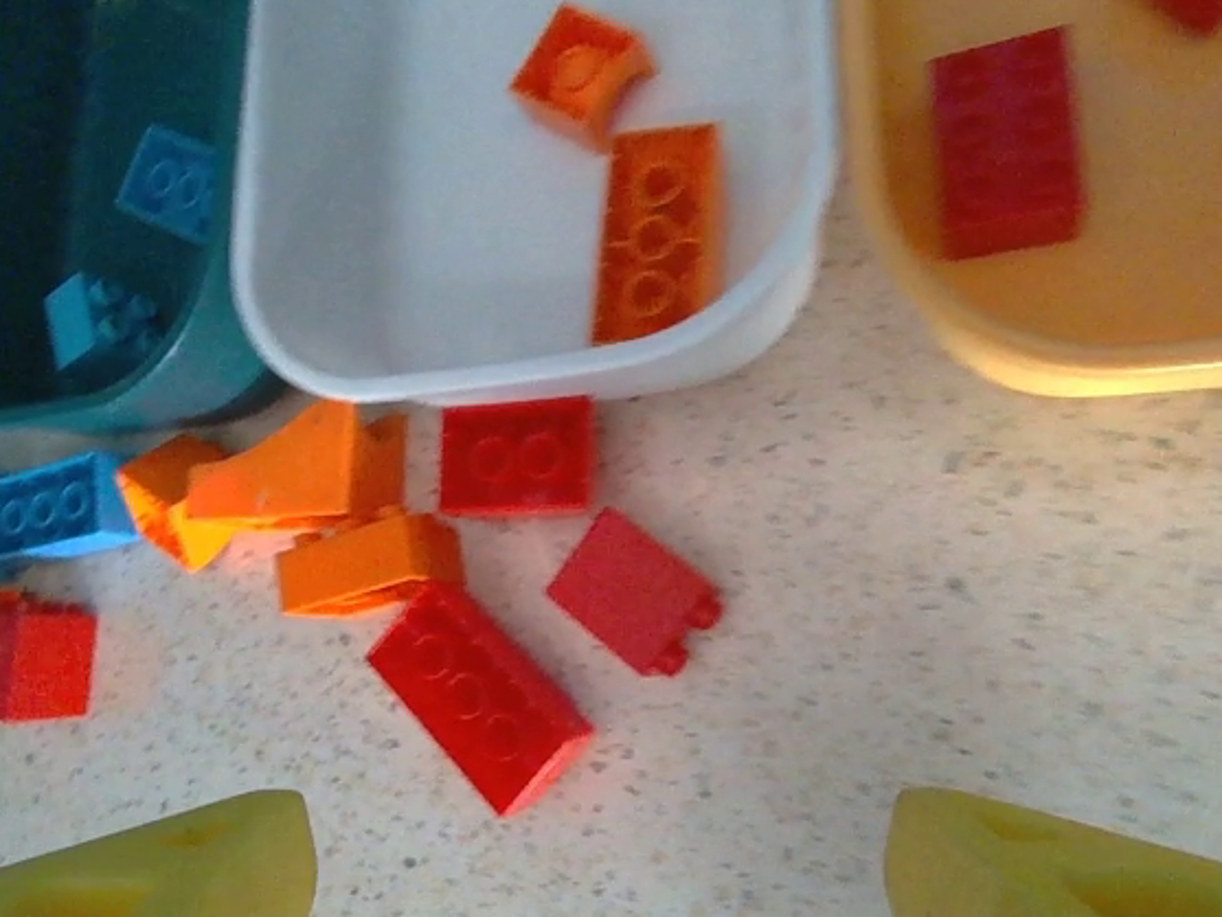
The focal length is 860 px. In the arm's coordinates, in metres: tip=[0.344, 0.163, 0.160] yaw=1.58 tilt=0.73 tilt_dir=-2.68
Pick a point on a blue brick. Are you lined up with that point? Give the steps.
Blue brick: pixel (170, 185)
Spot straight below the gripper: (797, 735)
Gap right in the image ≈ -0.210 m
Gap up in the image ≈ 0.192 m
Image right, in the arm's axes = (cos(yaw), sin(yaw)) = (cos(1.58), sin(1.58)) = (-0.009, 1.000)
Image up, in the arm's axes = (-sin(yaw), cos(yaw)) = (-1.000, -0.009)
Move = gap right · image right + gap up · image up = -0.210 · (-0.009, 1.000) + 0.192 · (-1.000, -0.009) = (-0.190, -0.212) m
Goal = tip + move = (0.344, 0.163) + (-0.190, -0.212) = (0.154, -0.049) m
Distance to move = √((-0.190)² + (-0.212)²) = 0.285 m
Lined up (within 0.02 m)? 0.285 ≥ 0.02, so no
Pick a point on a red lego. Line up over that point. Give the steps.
Red lego: pixel (621, 582)
Spot straight below the gripper: (797, 735)
Gap right in the image ≈ -0.044 m
Gap up in the image ≈ 0.041 m
Image right, in the arm's axes = (cos(yaw), sin(yaw)) = (cos(1.58), sin(1.58)) = (-0.009, 1.000)
Image up, in the arm's axes = (-sin(yaw), cos(yaw)) = (-1.000, -0.009)
Move = gap right · image right + gap up · image up = -0.044 · (-0.009, 1.000) + 0.041 · (-1.000, -0.009) = (-0.041, -0.044) m
Goal = tip + move = (0.344, 0.163) + (-0.041, -0.044) = (0.303, 0.119) m
Distance to move = √((-0.041)² + (-0.044)²) = 0.060 m
Lined up already (within 0.02 m)? 0.060 ≥ 0.02, so no
